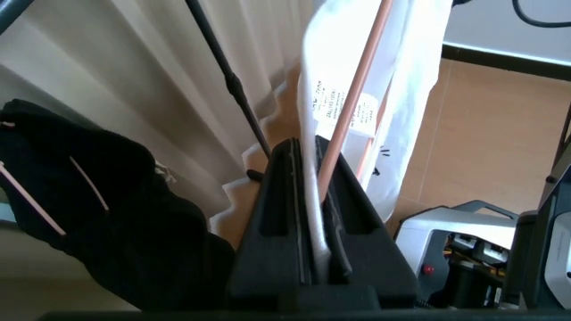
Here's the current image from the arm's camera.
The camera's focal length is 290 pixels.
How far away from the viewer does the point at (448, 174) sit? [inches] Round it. ~50 in.
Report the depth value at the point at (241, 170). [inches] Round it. ~55 in.
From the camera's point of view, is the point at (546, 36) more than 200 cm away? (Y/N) N.
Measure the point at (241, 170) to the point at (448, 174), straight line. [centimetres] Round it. ~94 cm.
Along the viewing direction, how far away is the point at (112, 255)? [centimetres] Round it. ~30 cm.
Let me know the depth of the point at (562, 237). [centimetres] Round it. ~38 cm.
